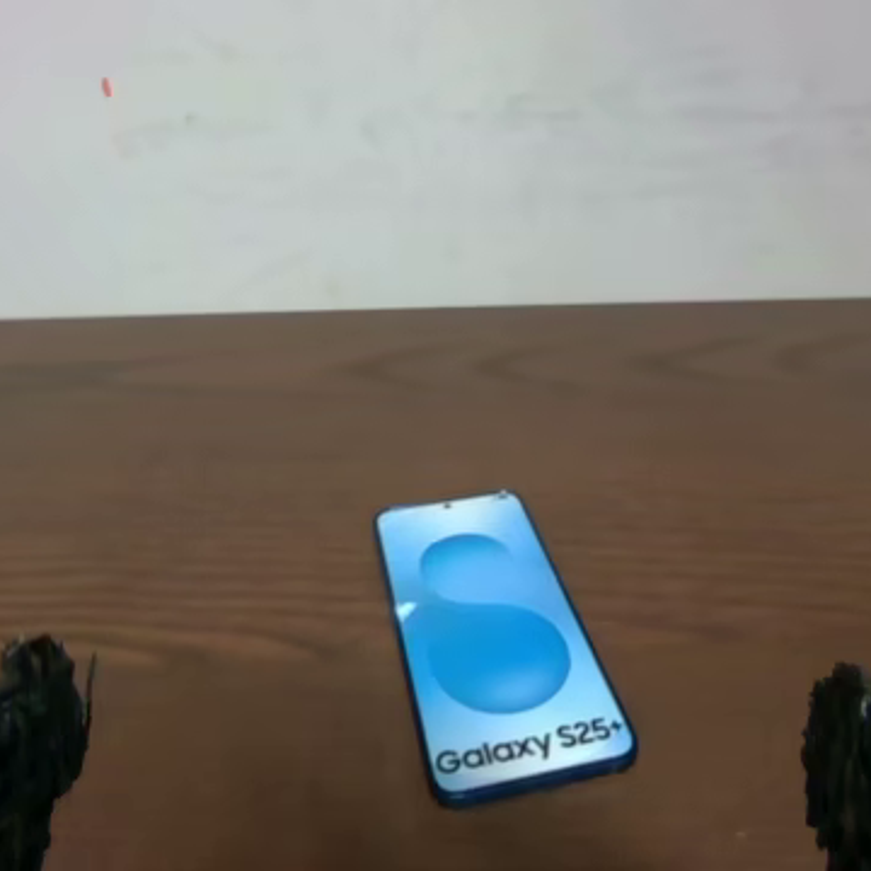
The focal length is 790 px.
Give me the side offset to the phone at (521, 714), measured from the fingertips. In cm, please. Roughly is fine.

Estimate: 3 centimeters right.

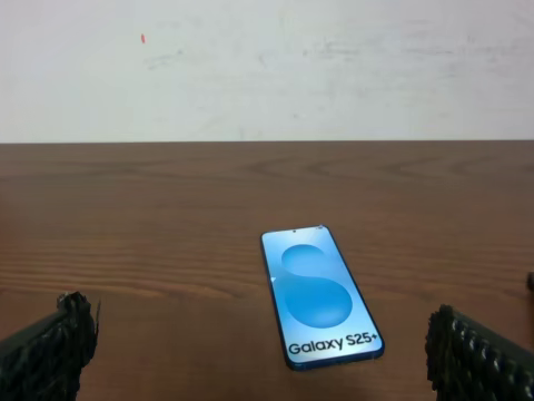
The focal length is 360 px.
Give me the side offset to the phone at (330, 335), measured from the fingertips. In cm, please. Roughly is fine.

Estimate: 5 centimeters right.

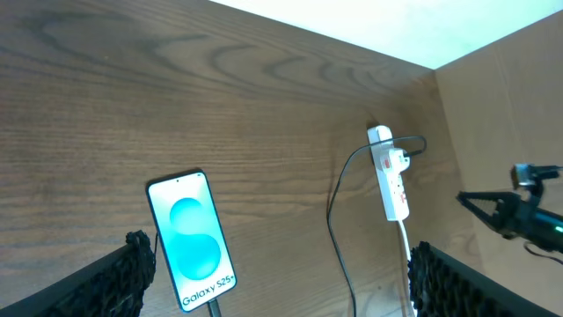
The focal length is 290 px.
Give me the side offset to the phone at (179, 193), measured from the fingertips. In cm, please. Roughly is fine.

Estimate: 13 centimeters left.

